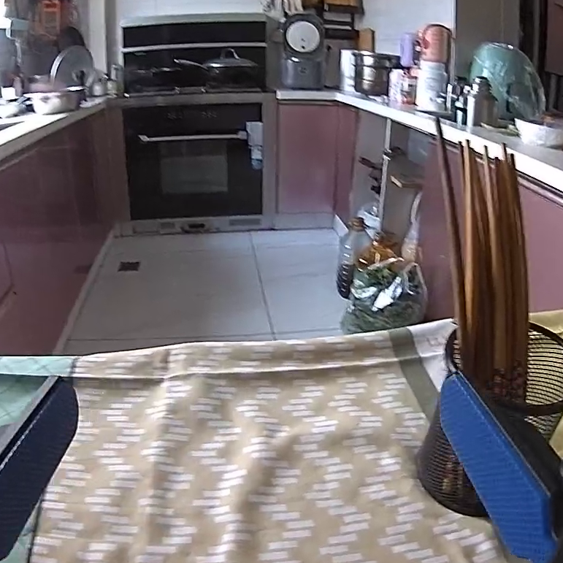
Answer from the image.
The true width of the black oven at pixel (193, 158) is 75 centimeters.
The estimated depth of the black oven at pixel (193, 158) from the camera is 242 centimeters.
